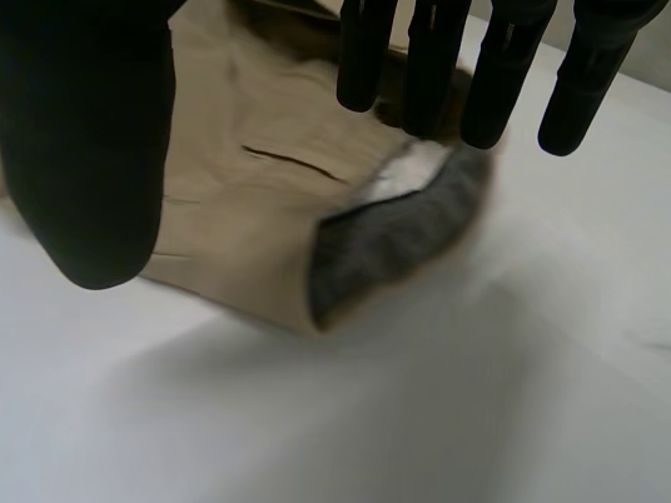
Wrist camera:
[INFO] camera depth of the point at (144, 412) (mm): 135
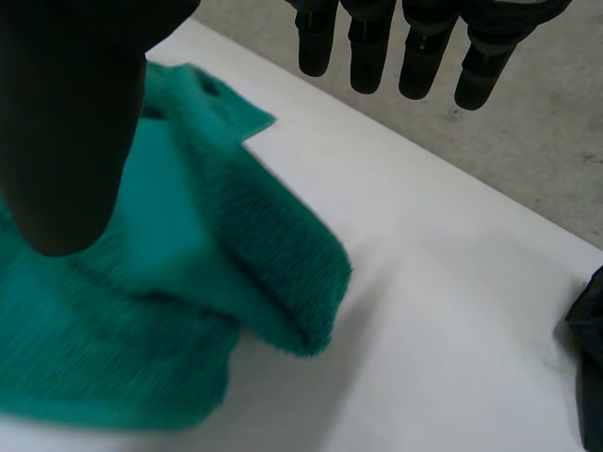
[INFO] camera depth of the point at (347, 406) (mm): 199
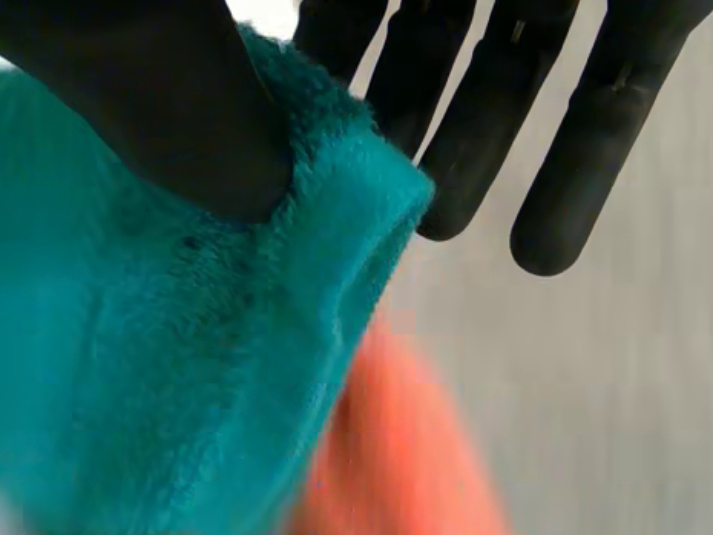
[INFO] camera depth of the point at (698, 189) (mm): 528
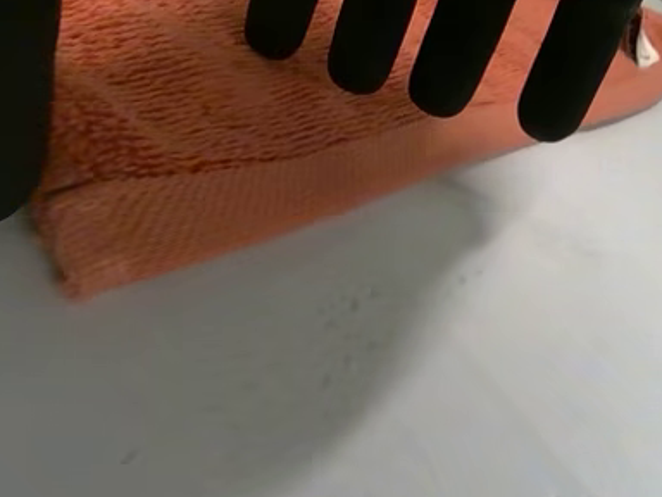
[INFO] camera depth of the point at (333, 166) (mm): 148
